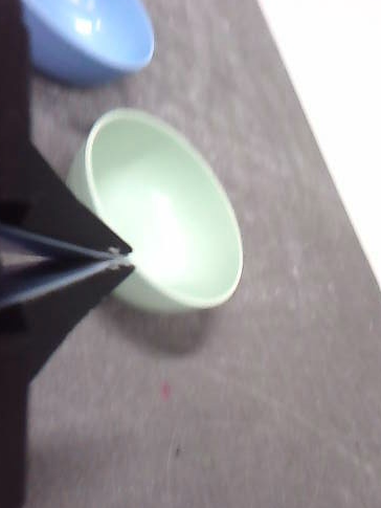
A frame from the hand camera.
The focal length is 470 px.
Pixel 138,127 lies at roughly 12.8 in from the camera.
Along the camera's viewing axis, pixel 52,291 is 3.5 in out.
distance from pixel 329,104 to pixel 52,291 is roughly 30.7 in
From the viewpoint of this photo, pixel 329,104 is 30.7 in away.
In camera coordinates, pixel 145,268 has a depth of 13.1 in.
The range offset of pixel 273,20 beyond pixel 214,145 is 13.8 in.
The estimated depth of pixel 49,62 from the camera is 12.7 in.
